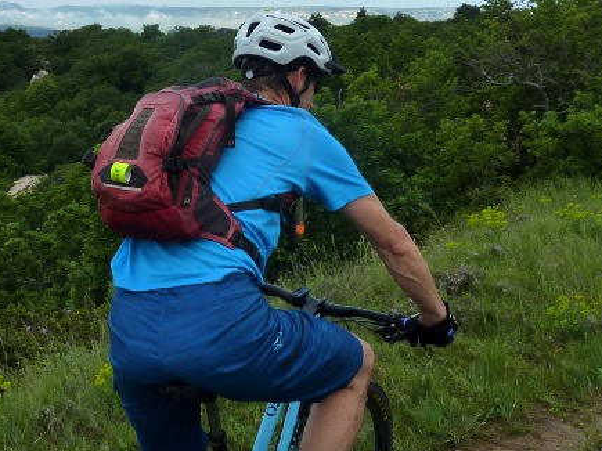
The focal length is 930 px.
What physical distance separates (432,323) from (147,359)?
954 millimetres

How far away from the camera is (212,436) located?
2.60m

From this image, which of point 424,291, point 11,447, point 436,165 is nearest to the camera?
point 424,291

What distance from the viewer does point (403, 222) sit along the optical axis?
12.3 m

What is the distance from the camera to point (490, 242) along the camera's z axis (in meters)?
7.36

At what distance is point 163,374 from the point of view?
90.1 inches

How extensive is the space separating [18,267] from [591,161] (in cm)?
1398

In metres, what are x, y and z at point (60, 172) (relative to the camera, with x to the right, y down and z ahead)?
(-9.67, -2.11, 36.49)

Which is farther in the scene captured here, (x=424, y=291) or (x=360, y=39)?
(x=360, y=39)

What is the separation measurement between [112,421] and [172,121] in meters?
2.35

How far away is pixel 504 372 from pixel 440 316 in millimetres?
2170

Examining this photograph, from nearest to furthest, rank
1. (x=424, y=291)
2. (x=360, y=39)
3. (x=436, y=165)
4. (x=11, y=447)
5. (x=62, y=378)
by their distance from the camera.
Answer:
1. (x=424, y=291)
2. (x=11, y=447)
3. (x=62, y=378)
4. (x=436, y=165)
5. (x=360, y=39)

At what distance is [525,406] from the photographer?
4595mm

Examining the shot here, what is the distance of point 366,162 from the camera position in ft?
44.2

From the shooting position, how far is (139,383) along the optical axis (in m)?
2.37

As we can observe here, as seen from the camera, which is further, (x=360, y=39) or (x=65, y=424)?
(x=360, y=39)

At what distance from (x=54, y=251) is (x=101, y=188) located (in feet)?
68.1

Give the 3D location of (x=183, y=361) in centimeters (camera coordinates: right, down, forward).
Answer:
(-29, 33, 226)

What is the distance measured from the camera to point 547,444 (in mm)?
4327

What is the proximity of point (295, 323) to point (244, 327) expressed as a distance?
0.23 meters

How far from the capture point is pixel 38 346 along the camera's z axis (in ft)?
21.7

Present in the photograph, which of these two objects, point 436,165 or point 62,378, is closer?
point 62,378

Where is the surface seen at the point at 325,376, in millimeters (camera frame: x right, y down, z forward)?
(62, 411, 2603)
